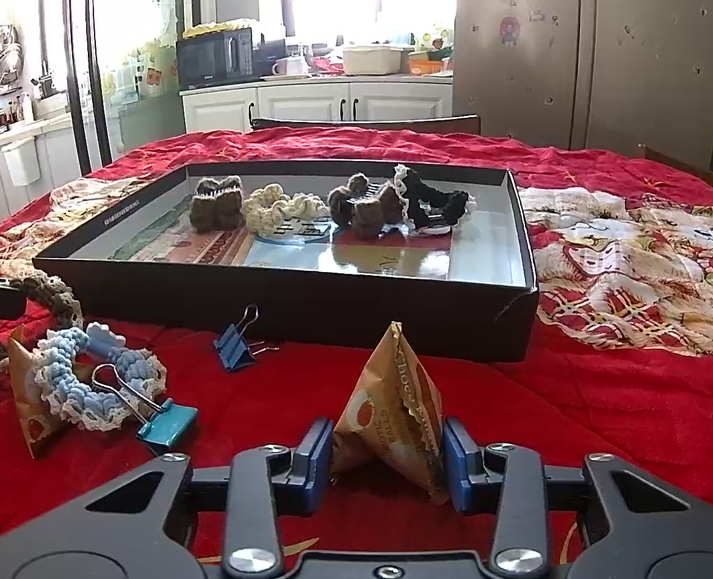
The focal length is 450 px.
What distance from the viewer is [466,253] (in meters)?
0.302

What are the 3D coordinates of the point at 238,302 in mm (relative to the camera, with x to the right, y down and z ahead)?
(-61, 6, 230)

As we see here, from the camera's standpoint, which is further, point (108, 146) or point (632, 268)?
point (108, 146)

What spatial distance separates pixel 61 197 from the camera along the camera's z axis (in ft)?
1.723

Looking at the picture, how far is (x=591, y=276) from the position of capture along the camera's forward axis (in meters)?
0.280

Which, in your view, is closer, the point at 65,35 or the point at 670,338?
the point at 670,338

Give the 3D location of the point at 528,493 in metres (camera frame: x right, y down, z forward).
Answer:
(0.030, 0.036, 0.071)

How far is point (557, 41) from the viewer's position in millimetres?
1162

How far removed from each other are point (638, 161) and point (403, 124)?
446 millimetres

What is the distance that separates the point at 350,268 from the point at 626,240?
23.1cm

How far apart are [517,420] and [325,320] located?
10.2 centimetres

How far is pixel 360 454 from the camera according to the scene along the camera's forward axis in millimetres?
133

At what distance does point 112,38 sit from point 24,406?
223.1 centimetres

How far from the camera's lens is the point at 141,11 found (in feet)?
5.959

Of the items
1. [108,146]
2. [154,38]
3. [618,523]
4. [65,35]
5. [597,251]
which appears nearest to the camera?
[618,523]

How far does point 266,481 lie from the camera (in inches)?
3.07

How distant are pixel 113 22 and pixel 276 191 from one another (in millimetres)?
2105

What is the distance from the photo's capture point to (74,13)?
4.559 feet

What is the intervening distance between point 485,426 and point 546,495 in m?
0.110

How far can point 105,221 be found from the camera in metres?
0.338

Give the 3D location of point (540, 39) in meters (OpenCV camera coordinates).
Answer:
(0.552, -0.790, 1.177)

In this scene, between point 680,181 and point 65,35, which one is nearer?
point 680,181

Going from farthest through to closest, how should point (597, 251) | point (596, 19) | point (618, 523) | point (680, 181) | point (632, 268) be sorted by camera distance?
point (596, 19)
point (680, 181)
point (597, 251)
point (632, 268)
point (618, 523)
